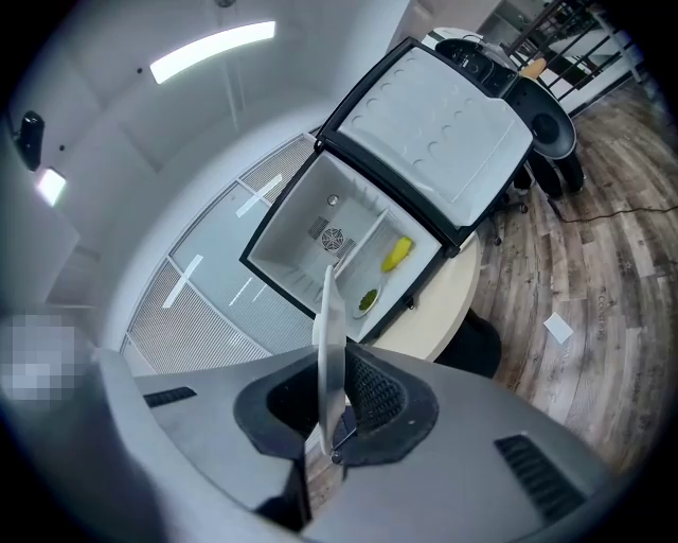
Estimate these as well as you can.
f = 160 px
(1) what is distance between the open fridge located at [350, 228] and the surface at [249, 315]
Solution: The direct distance between the open fridge located at [350, 228] and the surface at [249, 315] works out to 1.28 m.
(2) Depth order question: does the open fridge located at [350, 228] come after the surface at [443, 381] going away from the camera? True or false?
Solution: True
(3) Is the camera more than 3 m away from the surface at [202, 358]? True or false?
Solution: False
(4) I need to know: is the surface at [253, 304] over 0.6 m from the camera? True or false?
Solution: True
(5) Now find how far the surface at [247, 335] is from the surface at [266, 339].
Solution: Measured in 3D, the distance from the surface at [266, 339] to the surface at [247, 335] is 0.19 m.
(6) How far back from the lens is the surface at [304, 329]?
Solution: The distance from the camera to the surface at [304, 329] is 1.40 m.
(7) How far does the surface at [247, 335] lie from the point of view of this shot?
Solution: The image puts the surface at [247, 335] at a depth of 1.30 m.
